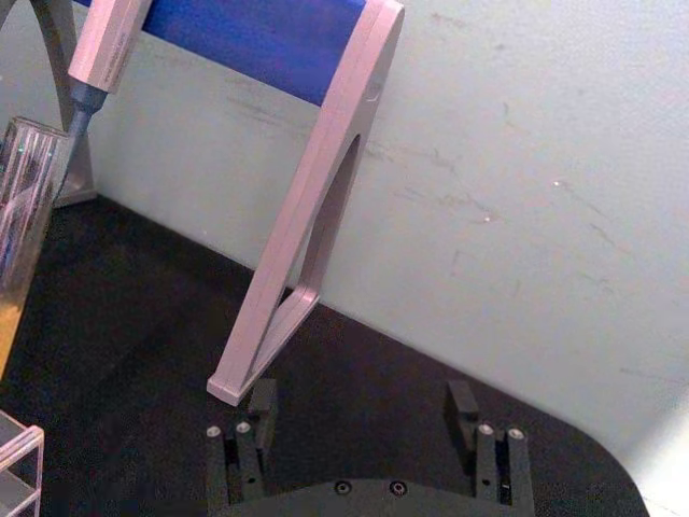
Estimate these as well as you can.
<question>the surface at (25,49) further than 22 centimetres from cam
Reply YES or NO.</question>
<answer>YES</answer>
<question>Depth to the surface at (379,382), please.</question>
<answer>around 37.5 centimetres</answer>
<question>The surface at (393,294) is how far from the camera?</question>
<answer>around 43.2 centimetres</answer>
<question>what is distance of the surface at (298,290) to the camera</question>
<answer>around 41.9 centimetres</answer>
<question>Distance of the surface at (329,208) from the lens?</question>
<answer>around 36.0 centimetres</answer>
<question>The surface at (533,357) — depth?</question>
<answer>around 41.6 centimetres</answer>
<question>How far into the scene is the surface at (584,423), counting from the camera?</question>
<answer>around 42.5 centimetres</answer>
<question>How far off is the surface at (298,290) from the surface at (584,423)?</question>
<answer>around 31.8 centimetres</answer>
